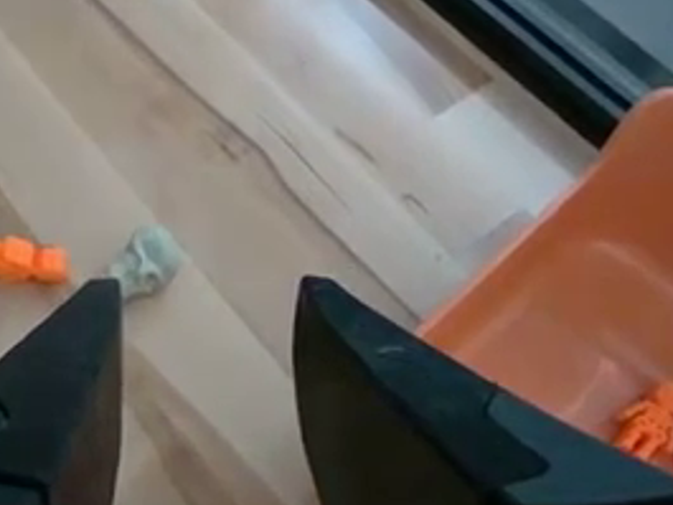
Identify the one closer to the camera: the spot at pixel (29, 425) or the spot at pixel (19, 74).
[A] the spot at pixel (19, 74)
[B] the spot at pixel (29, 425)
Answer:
B
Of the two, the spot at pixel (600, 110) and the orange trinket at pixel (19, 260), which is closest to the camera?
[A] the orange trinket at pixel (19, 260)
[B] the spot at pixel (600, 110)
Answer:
A
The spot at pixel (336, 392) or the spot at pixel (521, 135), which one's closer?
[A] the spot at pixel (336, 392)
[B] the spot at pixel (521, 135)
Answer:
A
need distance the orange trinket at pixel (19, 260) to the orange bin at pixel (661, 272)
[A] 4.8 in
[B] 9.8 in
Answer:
B
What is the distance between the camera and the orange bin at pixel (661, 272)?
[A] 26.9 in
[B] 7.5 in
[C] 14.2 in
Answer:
C
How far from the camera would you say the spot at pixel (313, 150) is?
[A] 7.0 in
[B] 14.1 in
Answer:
B
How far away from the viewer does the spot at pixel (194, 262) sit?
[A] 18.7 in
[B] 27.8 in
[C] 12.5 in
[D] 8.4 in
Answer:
C
